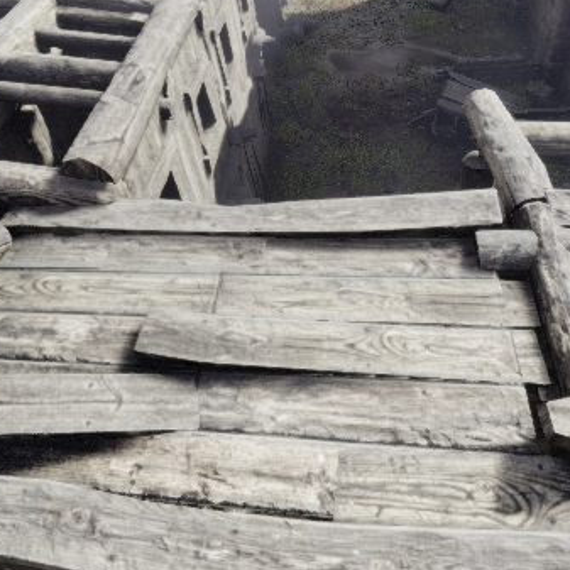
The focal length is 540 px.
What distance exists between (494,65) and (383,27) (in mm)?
5327

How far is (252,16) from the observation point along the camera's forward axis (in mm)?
11652

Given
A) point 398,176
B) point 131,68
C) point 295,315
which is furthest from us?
point 398,176

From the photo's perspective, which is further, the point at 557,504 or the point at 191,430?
the point at 191,430

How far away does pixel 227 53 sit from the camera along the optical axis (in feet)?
32.1

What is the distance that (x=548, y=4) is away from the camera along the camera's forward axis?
14.2 metres

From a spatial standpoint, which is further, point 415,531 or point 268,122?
point 268,122

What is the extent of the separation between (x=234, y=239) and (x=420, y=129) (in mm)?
11459

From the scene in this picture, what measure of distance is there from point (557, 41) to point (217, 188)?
440 inches

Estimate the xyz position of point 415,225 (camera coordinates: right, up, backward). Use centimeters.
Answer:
(102, 49, -425)

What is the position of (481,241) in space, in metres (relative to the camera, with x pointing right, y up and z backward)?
(1.46, 0.35, -4.06)

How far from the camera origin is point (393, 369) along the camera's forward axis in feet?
11.8

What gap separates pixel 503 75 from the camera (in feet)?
50.2

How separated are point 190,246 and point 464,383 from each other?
235cm

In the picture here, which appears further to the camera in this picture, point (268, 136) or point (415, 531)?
point (268, 136)

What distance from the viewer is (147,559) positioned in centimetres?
302

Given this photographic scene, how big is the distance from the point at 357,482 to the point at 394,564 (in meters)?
0.45

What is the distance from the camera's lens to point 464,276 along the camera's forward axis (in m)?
4.04

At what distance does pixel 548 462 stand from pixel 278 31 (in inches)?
693

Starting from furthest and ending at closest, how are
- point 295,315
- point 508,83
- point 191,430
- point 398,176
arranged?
point 508,83 → point 398,176 → point 295,315 → point 191,430

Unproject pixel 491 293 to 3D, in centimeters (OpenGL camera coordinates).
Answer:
(146, -3, -393)

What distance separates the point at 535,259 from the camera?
3.95 m

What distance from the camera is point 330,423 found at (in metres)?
3.50
